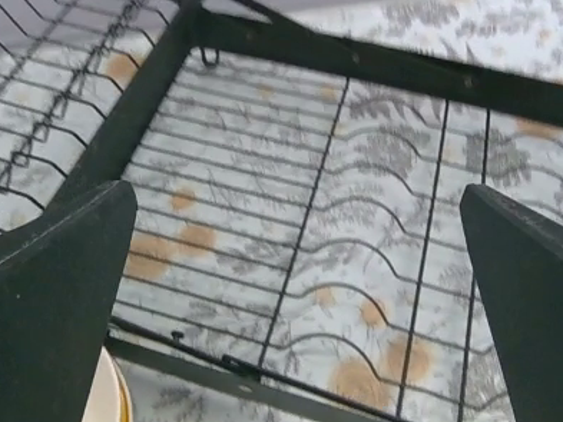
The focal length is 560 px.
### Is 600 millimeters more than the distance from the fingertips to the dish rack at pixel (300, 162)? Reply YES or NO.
YES

